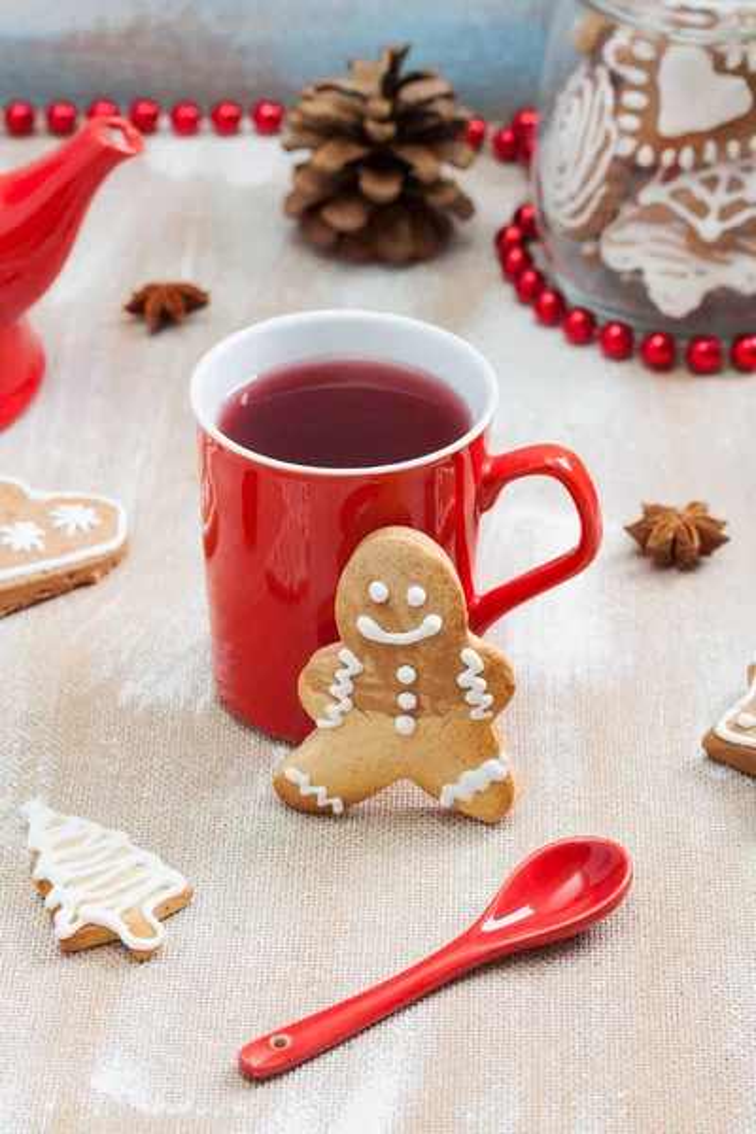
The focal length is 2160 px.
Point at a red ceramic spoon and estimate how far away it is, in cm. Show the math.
Location: (496, 932)
Edge pixels: (246, 1072), (628, 857)
Span in the image = sqrt((628 - 246)**2 + (1072 - 857)**2) = 438 px
Actual span ~ 11.3 cm
Distance = focal length * actual span / span in the image = 2160 * 11.3 / 438 = 55.7 cm
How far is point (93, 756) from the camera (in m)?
0.607
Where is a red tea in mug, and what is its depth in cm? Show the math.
Location: (344, 412)
Edge pixels: (220, 414), (469, 412)
Span in the image = sqrt((469 - 220)**2 + (414 - 412)**2) = 249 px
Actual span ~ 7.0 cm
Distance = focal length * actual span / span in the image = 2160 * 7.0 / 249 = 60.7 cm
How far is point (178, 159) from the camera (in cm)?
92.3
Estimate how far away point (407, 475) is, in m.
0.559
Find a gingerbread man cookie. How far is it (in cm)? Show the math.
Location: (403, 690)
Edge pixels: (403, 528), (403, 777)
Span in the image = 777 - 528 = 249 px
Actual span ~ 6.5 cm
Distance = focal length * actual span / span in the image = 2160 * 6.5 / 249 = 56.4 cm
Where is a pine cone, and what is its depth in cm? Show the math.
Location: (378, 161)
Edge pixels: (373, 257), (386, 48)
Span in the image = sqrt((386 - 373)**2 + (257 - 48)**2) = 209 px
Actual span ~ 8.2 cm
Distance = focal length * actual span / span in the image = 2160 * 8.2 / 209 = 84.7 cm
